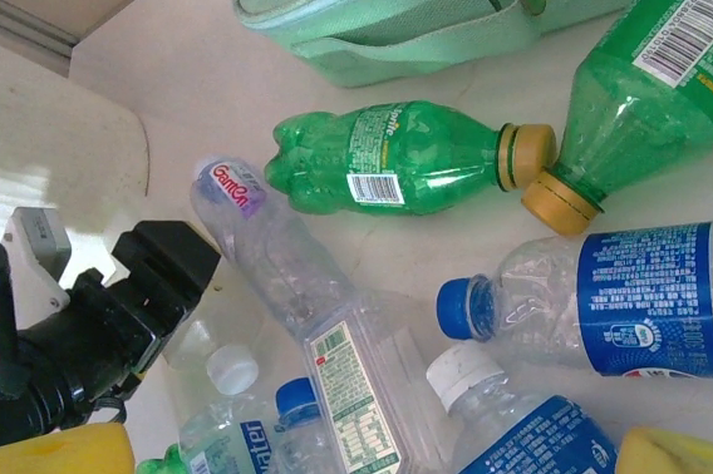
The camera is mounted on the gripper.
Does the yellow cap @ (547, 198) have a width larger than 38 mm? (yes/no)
No
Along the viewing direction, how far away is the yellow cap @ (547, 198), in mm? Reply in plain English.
The camera sees the yellow cap @ (547, 198) at a depth of 203 mm.
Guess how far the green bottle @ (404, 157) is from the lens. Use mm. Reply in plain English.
The z-distance from the camera to the green bottle @ (404, 157) is 238 mm.
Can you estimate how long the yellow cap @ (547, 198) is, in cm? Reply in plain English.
Taking its longest dimension, the yellow cap @ (547, 198) measures about 2.9 cm.
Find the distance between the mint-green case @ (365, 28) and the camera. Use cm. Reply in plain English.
The distance between the lens and the mint-green case @ (365, 28) is 26.4 cm.
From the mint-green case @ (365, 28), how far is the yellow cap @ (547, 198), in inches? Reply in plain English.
A string stretched from the mint-green case @ (365, 28) to the yellow cap @ (547, 198) would measure 5.5 in.
